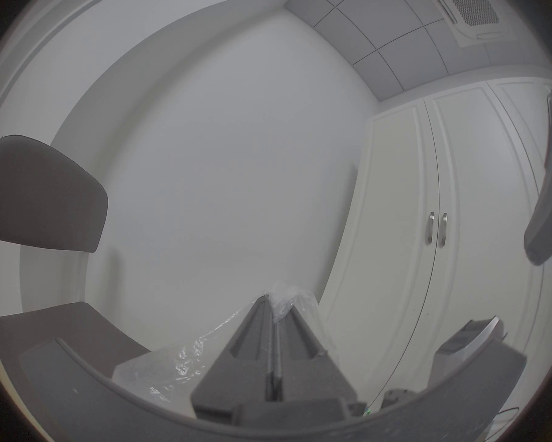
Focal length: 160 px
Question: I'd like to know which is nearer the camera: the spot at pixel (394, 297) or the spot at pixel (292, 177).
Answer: the spot at pixel (394, 297)

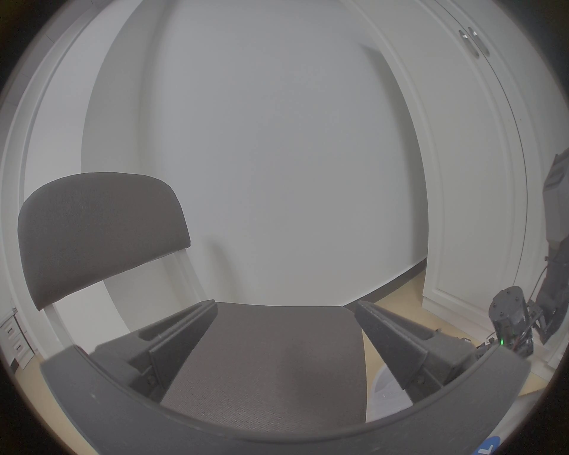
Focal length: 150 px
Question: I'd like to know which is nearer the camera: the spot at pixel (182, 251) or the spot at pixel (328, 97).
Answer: the spot at pixel (182, 251)

